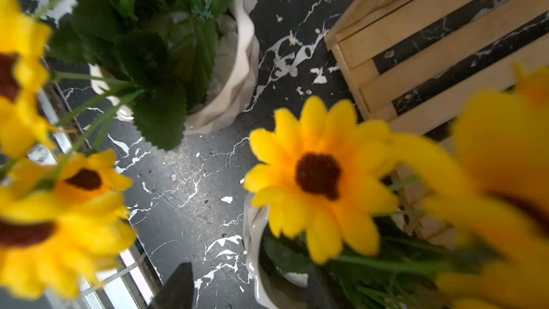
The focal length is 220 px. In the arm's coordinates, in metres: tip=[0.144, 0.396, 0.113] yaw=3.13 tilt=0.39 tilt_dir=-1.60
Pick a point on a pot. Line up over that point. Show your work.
Pot: pixel (235, 74)
Where the gripper would land: (252, 201)
Error right in the image ≈ -0.009 m
Error up in the image ≈ 0.082 m
Image right, in the arm's axes = (cos(yaw), sin(yaw)) = (cos(3.13), sin(3.13)) = (-1.000, 0.012)
Image up, in the arm's axes = (-sin(yaw), cos(yaw)) = (-0.012, -1.000)
Move = error right × image right + error up × image up = -0.009 × (-1.000, 0.012) + 0.082 × (-0.012, -1.000) = (0.008, -0.082) m
Goal = tip + move = (0.144, 0.396) + (0.008, -0.082) = (0.152, 0.314) m
Distance to move = √(0.008² + (-0.082)²) = 0.082 m
Lined up before the move (within 0.02 m)? 0.082 ≥ 0.02, so no
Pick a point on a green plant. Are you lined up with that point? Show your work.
Green plant: pixel (153, 54)
Where the gripper would land: (252, 201)
Error right in the image ≈ -0.048 m
Error up in the image ≈ 0.090 m
Image right, in the arm's axes = (cos(yaw), sin(yaw)) = (cos(3.13), sin(3.13)) = (-1.000, 0.012)
Image up, in the arm's axes = (-sin(yaw), cos(yaw)) = (-0.012, -1.000)
Move = error right × image right + error up × image up = -0.048 × (-1.000, 0.012) + 0.090 × (-0.012, -1.000) = (0.047, -0.091) m
Goal = tip + move = (0.144, 0.396) + (0.047, -0.091) = (0.191, 0.305) m
Distance to move = √(0.047² + (-0.091)²) = 0.102 m
Lined up (within 0.02 m)? 0.102 ≥ 0.02, so no
